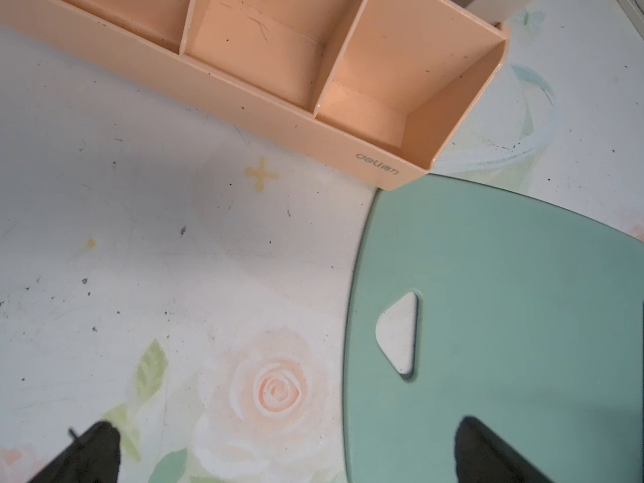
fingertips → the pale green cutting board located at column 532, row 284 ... 0.288 m
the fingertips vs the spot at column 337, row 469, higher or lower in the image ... higher
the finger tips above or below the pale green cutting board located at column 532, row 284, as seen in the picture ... below
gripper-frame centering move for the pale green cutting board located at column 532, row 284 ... right: 0.207 m and down: 0.092 m
